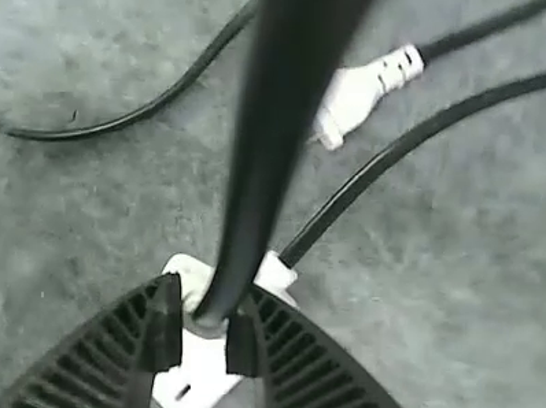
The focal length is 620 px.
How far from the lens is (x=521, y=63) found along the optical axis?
19.5 cm

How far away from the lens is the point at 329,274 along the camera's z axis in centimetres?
20.0

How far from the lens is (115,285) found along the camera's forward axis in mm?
204

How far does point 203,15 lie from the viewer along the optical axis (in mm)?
200

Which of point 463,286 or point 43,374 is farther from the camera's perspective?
point 463,286

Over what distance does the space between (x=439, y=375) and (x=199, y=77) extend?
123mm

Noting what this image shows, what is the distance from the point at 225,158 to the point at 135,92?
0.122ft

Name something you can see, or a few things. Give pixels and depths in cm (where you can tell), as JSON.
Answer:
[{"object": "black cord", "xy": [309, 32]}, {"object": "white plug", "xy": [194, 385], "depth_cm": 18.3}]

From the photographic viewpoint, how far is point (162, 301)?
0.12 meters

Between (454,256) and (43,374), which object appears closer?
(43,374)

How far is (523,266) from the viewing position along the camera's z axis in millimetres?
196

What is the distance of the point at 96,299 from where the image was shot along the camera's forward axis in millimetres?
205

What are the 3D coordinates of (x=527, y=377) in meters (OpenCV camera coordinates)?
(0.079, 0.054, 0.197)

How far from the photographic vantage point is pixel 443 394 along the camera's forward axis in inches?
7.84

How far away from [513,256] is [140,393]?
0.14 m

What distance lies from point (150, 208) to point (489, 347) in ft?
0.38

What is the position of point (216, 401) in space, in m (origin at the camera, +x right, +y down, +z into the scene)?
(-0.019, 0.065, 0.204)

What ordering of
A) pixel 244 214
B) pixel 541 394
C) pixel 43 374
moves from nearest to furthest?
1. pixel 43 374
2. pixel 244 214
3. pixel 541 394
